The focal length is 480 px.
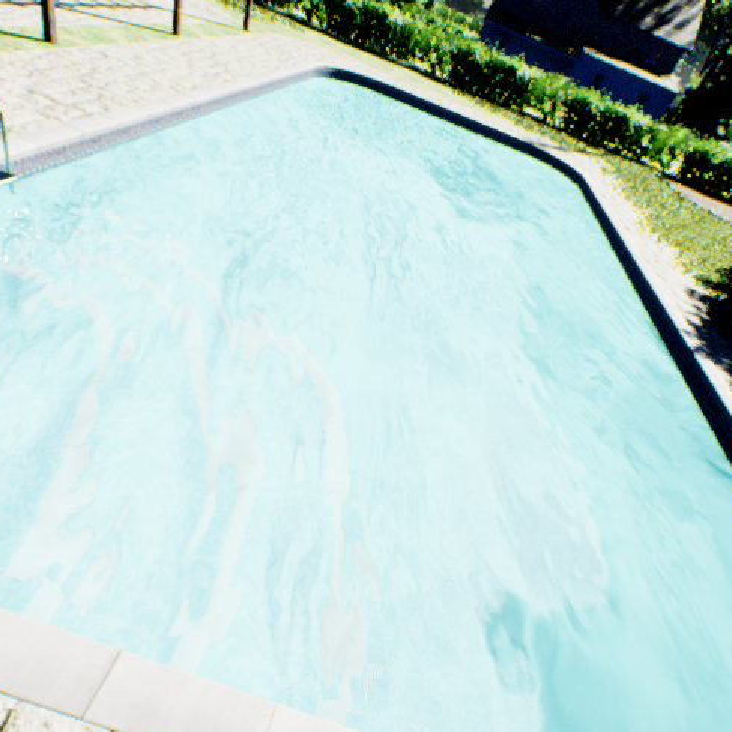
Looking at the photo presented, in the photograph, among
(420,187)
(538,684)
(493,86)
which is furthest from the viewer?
(493,86)

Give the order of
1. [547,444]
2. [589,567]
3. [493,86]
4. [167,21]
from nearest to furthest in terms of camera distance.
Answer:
[589,567], [547,444], [167,21], [493,86]

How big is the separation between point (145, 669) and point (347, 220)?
1342 centimetres

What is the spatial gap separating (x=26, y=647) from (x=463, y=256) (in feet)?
48.2

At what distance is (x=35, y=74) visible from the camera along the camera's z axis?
7993mm

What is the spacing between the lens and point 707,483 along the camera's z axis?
6535 millimetres

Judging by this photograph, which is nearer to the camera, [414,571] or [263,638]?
[263,638]

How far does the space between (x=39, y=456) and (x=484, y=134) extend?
18.8m

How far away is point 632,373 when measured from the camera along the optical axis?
9323mm

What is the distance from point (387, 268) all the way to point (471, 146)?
9.30m

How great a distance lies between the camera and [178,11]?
12942mm

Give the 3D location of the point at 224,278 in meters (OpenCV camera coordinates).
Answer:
(-2.74, -1.68, 9.48)

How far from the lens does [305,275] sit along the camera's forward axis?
10.7 m

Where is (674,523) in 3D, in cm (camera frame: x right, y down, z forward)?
(445, 228, 681)

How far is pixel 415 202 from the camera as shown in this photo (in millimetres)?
18484

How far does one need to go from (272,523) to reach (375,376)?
3.84 metres

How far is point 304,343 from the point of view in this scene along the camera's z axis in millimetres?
8595

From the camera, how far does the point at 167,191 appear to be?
9777 millimetres

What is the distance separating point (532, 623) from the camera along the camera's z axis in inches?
218

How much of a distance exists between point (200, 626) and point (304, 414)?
144 inches

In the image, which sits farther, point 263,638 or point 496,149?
point 496,149

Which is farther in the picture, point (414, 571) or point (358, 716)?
point (414, 571)

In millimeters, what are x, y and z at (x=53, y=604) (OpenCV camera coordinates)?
(-2081, 1596, 3161)
